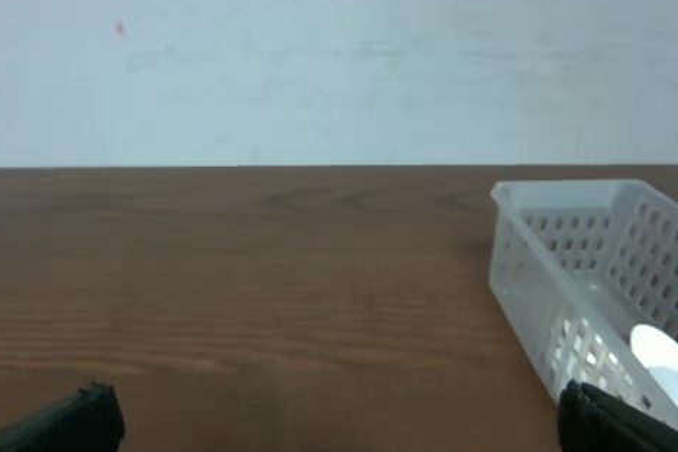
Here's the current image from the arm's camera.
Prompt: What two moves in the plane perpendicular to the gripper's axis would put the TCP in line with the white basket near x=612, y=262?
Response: Right 9.4 in / down 4.7 in.

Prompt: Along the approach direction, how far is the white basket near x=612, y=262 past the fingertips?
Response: 11.1 in.

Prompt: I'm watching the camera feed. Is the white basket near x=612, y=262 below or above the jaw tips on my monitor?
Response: Above.

